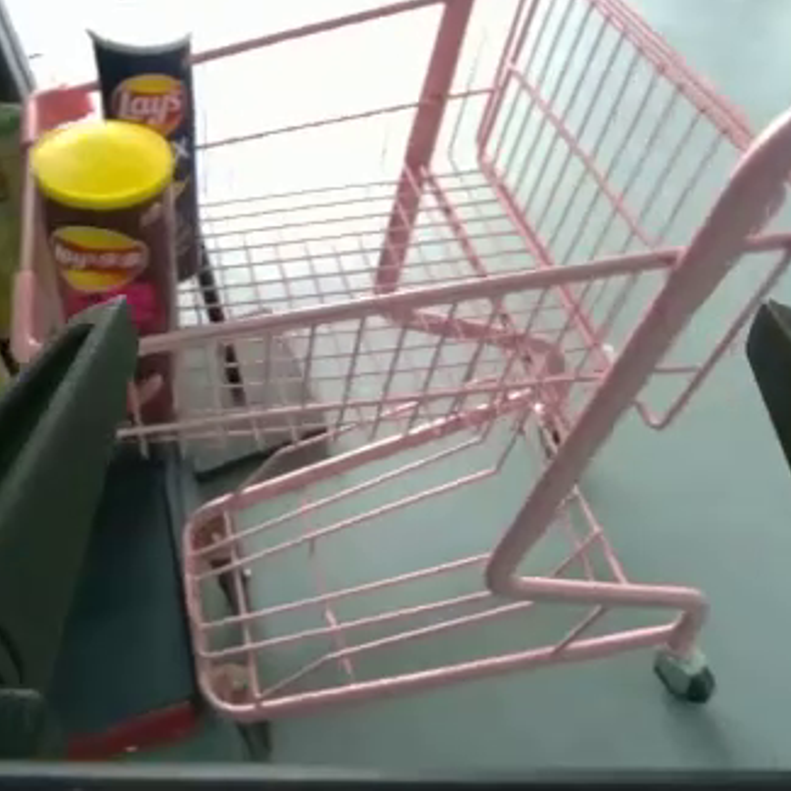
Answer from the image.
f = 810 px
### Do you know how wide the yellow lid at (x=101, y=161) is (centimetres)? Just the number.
6.7

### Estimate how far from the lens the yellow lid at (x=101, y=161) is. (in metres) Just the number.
0.404

